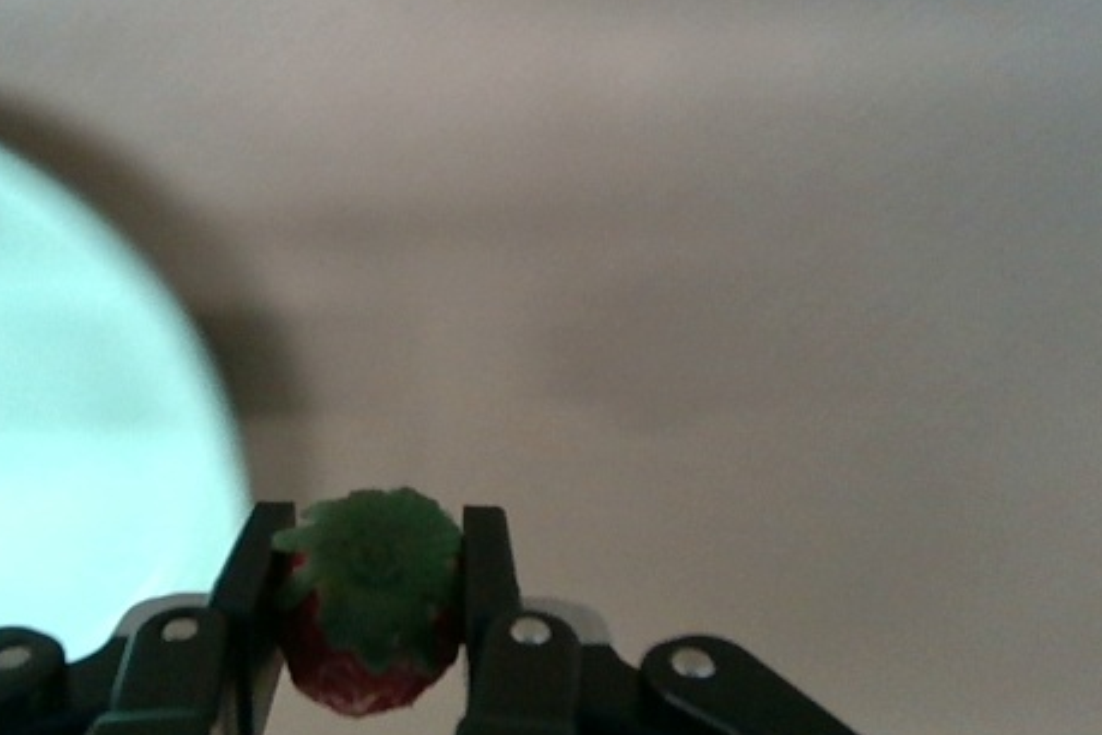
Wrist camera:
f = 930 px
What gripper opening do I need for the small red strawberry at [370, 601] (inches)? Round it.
1 in
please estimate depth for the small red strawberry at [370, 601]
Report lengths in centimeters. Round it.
13 cm
